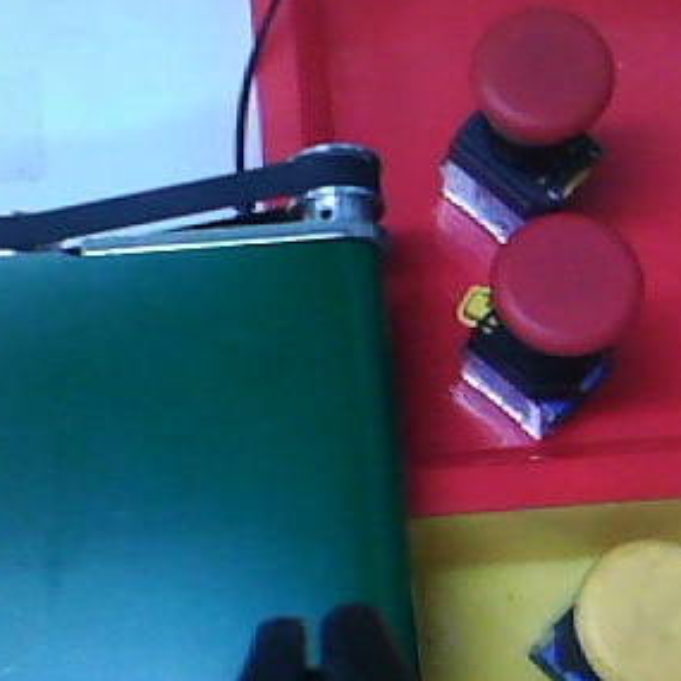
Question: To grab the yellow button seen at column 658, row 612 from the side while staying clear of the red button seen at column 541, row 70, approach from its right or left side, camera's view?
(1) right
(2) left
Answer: (1) right

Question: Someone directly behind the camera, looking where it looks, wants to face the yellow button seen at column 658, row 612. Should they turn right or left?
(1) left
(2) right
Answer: (2) right

